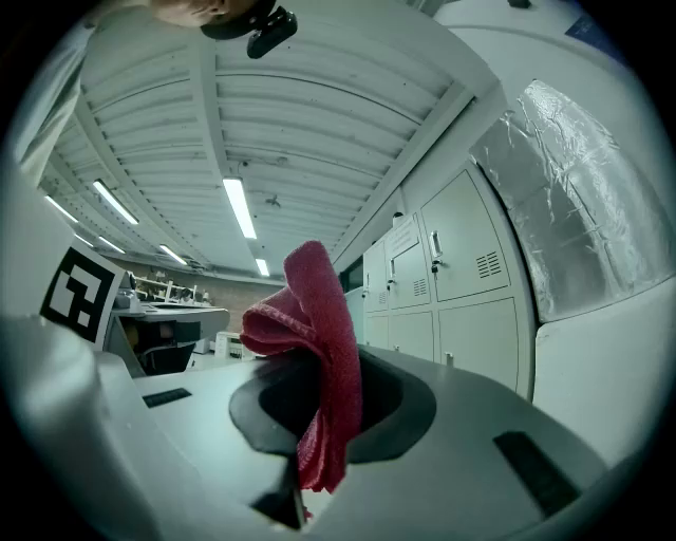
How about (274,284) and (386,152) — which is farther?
(274,284)

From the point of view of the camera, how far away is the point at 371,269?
1059 mm

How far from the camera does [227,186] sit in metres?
1.323

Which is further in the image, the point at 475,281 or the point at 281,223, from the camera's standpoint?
the point at 281,223

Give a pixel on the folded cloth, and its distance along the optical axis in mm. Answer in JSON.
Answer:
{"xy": [339, 365], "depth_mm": 70}

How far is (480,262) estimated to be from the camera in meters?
0.380

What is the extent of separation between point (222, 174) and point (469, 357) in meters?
2.309

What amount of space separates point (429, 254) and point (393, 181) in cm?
128.3

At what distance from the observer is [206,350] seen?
3.502 metres

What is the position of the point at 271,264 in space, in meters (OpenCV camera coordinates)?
(-2.050, -0.056, 4.734)

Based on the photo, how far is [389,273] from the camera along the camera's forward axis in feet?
2.785

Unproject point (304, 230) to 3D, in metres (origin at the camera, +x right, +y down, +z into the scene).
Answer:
(-0.622, -0.667, 2.903)

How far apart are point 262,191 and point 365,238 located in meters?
1.680

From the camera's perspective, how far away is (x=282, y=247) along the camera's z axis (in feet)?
11.808

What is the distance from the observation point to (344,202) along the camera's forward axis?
2.149 meters

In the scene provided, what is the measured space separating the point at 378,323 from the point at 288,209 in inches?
83.69

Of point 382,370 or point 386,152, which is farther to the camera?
point 386,152

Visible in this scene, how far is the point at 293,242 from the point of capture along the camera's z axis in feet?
10.953
